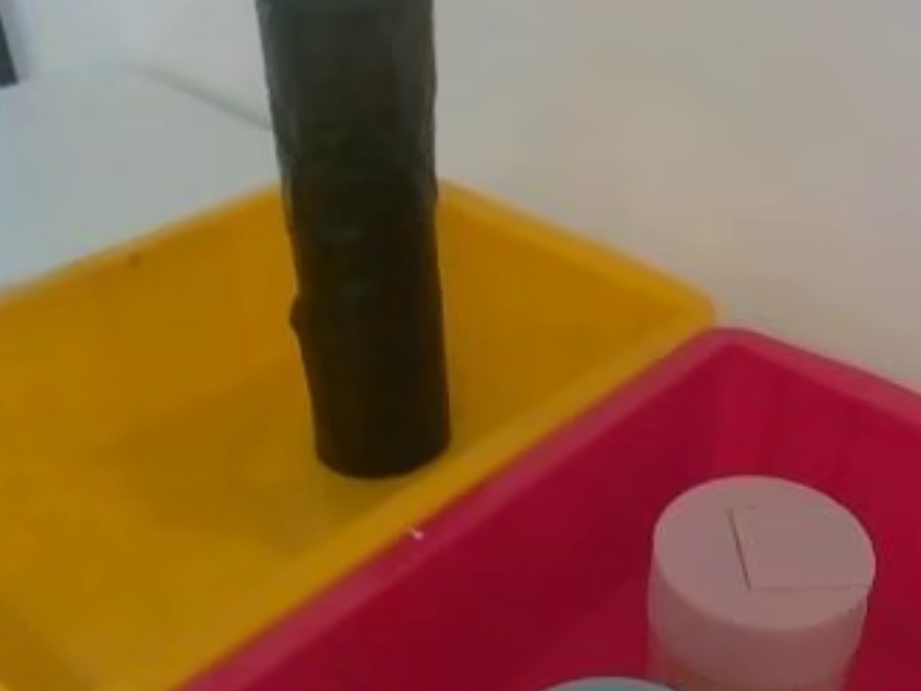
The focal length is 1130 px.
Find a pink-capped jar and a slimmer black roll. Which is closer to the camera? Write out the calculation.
Pink-capped jar: pixel (760, 564), depth ≈ 24.9 cm
Slimmer black roll: pixel (342, 27), depth ≈ 29.4 cm
Compare the depths: 24.9 < 29.4
Answer: pink-capped jar
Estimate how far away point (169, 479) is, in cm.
39.2
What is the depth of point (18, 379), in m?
0.36
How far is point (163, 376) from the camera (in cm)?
40.8
